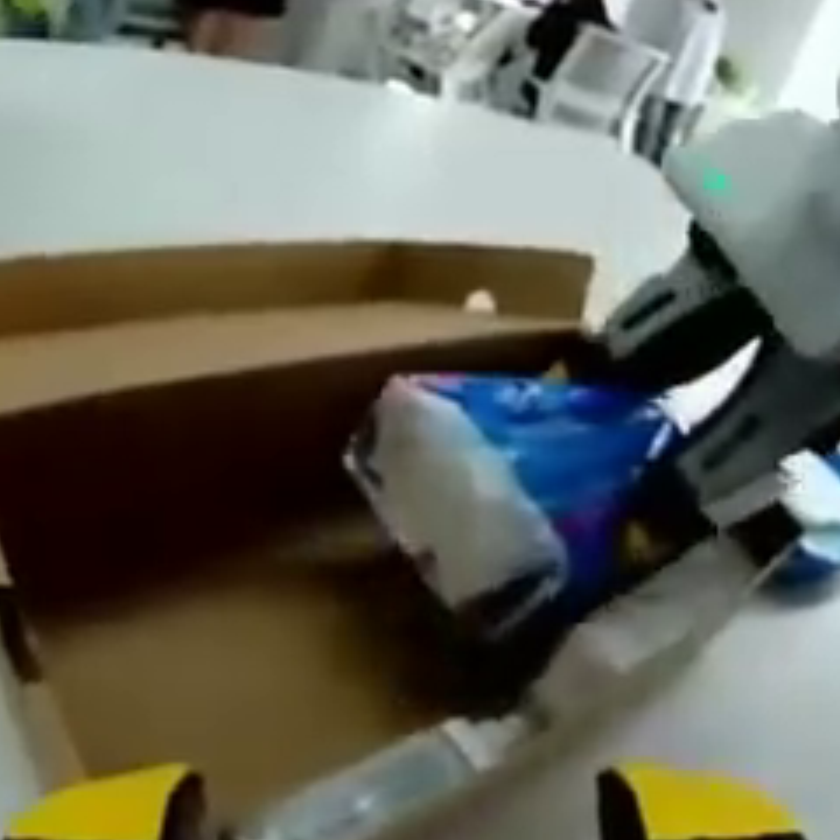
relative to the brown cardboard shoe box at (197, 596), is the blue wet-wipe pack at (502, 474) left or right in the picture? right
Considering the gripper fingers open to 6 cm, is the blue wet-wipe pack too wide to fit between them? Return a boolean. True
